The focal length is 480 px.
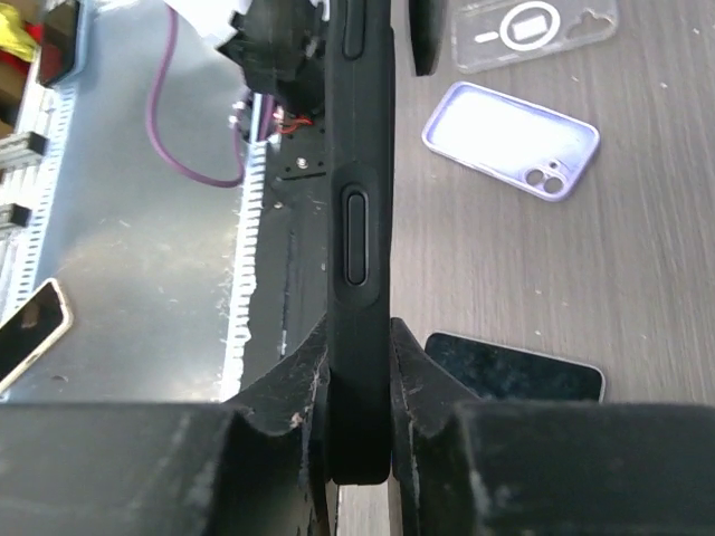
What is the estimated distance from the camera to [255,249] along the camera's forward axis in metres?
0.531

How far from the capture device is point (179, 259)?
57.2cm

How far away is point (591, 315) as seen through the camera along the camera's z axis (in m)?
0.382

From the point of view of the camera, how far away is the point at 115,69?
0.725m

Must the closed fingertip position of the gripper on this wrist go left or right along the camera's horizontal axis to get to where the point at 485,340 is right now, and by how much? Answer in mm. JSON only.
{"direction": "right", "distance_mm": 108}

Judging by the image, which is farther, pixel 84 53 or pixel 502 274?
pixel 84 53

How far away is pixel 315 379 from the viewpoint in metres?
0.093

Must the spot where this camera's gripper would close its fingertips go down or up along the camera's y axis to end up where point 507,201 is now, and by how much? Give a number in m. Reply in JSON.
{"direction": "up", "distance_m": 0.078}

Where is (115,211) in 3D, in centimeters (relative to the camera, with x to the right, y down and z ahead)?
(-31.6, -7.4, 64.1)

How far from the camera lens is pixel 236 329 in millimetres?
514

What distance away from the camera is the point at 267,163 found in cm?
55.6

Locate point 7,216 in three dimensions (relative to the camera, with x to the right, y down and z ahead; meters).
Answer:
(-0.491, -0.073, 0.688)

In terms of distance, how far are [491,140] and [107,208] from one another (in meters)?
0.499

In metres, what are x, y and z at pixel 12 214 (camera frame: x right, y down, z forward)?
(-0.485, -0.075, 0.691)

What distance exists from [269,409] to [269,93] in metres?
0.470

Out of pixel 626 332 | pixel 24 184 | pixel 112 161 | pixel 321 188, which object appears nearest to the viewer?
pixel 626 332

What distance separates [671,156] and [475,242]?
17.5 centimetres

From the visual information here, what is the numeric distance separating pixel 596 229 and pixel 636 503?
0.413m

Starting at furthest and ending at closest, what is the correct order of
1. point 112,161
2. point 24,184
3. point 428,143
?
point 24,184, point 112,161, point 428,143

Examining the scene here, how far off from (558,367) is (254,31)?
1.231ft

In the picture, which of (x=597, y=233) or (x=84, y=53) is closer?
(x=597, y=233)

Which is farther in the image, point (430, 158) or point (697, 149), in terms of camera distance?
point (430, 158)

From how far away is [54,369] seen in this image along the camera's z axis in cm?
60.8

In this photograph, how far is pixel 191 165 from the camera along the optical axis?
60.7 cm

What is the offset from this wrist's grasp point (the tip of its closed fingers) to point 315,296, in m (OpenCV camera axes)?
(-0.044, 0.011, 0.338)

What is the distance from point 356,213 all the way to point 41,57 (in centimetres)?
89.1

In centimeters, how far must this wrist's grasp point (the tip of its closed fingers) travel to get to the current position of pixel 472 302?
29.2
